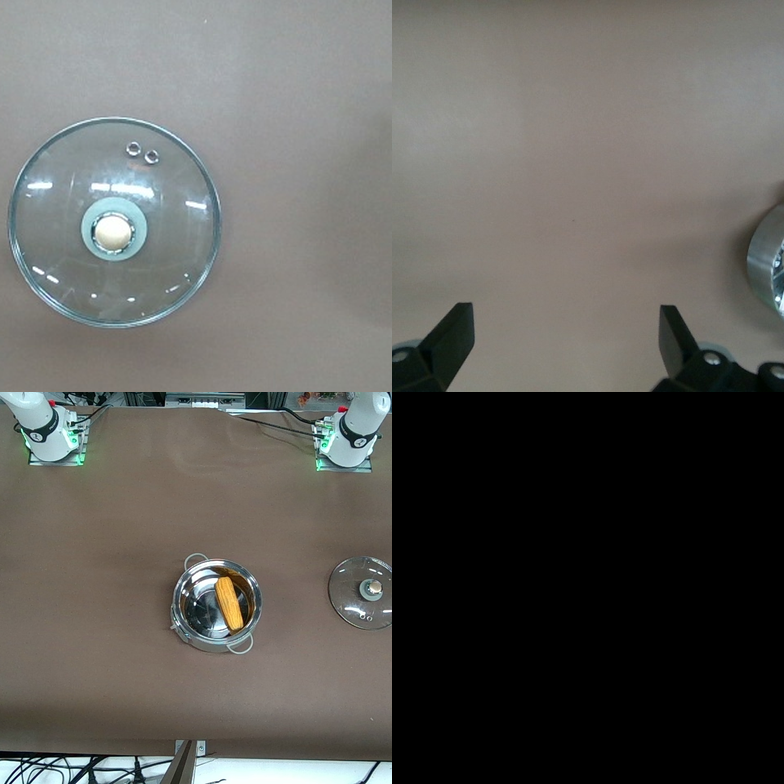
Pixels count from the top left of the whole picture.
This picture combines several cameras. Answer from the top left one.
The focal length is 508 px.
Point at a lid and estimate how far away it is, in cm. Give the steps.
Location: (115, 225)
Edges: (40, 148), (189, 296)
Size in pixels = √((189 - 40)² + (296 - 148)²) = 210 px
Real size ≈ 23.7 cm
Distance from the camera = focal length · real size / size in pixels = 508 · 23.7 / 210 = 57.3 cm
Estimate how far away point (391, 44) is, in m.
0.54
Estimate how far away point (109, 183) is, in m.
0.57
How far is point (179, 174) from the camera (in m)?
0.57
